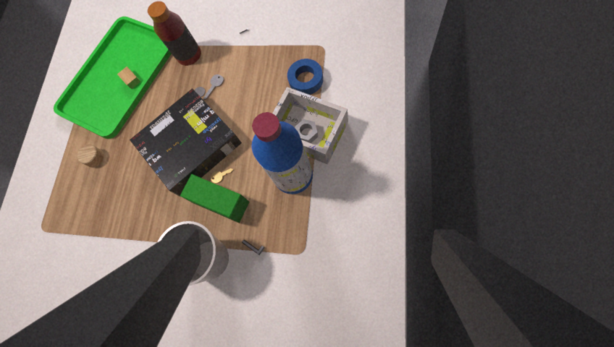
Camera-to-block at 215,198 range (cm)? About 52.1 cm.
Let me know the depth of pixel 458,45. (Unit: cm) I'd estimate 91.4 cm.
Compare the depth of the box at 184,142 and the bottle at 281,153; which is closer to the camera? The bottle is the nearer one.
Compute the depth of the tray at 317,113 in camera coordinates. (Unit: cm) I'd say 58.6 cm.
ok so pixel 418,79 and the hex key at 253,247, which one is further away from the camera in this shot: I'd go with pixel 418,79.
